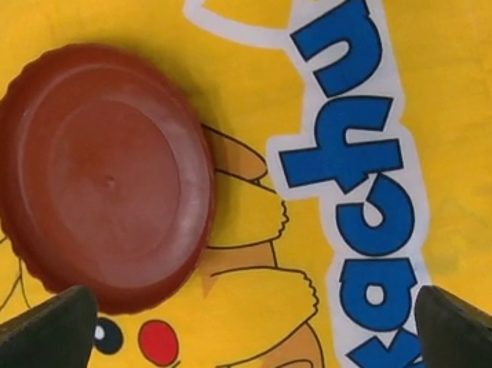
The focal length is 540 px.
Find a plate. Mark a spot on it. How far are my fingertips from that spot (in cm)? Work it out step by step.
Where the fingertips would meet: at (253, 294), depth ~ 14.9 cm
Plate: at (104, 181), depth ~ 36.1 cm
Forward = object depth - fingertip depth = 36.1 - 14.9 = 21.2 cm
Right of the fingertips ~ -10.5 cm
Down from the fingertips ~ -4.7 cm
Distance = sqrt(forward**2 + right**2 + down**2) = sqrt(21.2**2 + (-10.5)**2 + (-4.7)**2) = 24.1 cm
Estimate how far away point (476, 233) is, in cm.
28.7
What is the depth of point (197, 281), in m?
0.355
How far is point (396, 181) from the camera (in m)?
0.295
